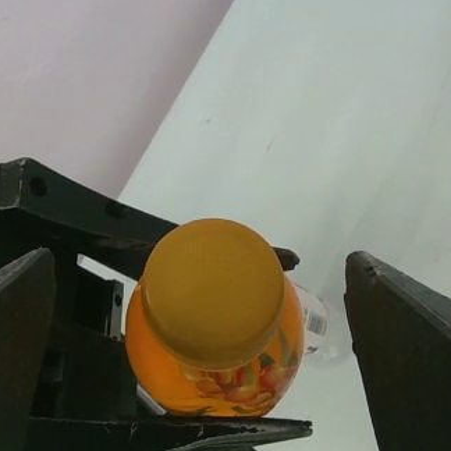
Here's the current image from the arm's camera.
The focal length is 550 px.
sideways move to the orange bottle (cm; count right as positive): 0.4
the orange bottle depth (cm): 14.7
